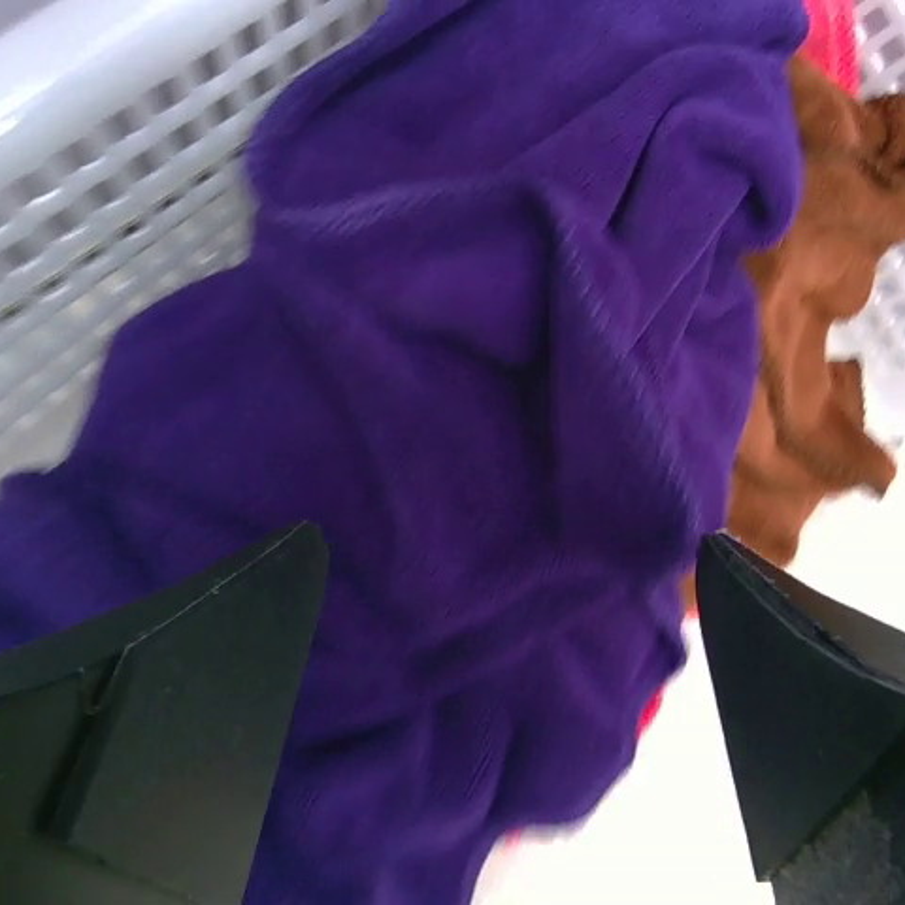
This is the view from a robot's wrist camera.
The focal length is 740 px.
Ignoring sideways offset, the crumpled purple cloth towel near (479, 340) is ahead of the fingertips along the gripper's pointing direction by 0.05 m.
